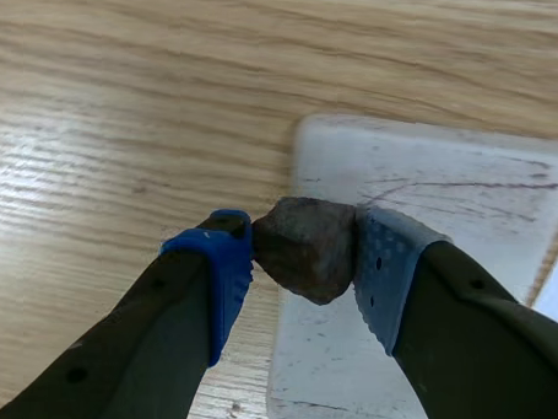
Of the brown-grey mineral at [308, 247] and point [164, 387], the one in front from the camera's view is point [164, 387].
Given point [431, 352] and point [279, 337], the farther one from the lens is point [279, 337].
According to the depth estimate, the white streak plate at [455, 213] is 11.1 centimetres from the camera.
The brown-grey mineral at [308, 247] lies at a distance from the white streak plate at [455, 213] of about 3.6 centimetres.
